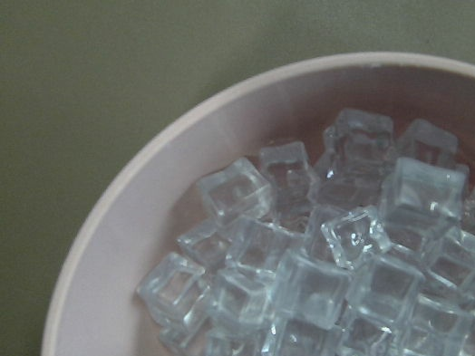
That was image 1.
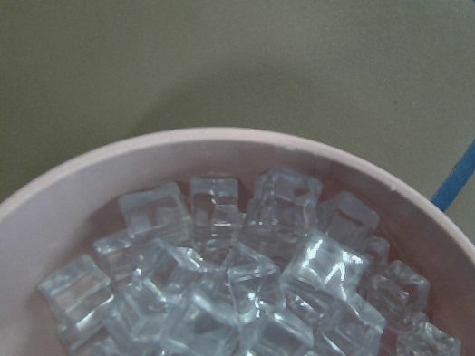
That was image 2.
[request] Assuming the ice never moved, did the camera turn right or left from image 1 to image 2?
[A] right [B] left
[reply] [A] right
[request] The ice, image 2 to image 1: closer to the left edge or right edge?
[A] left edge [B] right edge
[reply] [B] right edge
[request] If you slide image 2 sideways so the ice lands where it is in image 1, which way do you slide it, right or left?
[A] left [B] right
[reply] [B] right
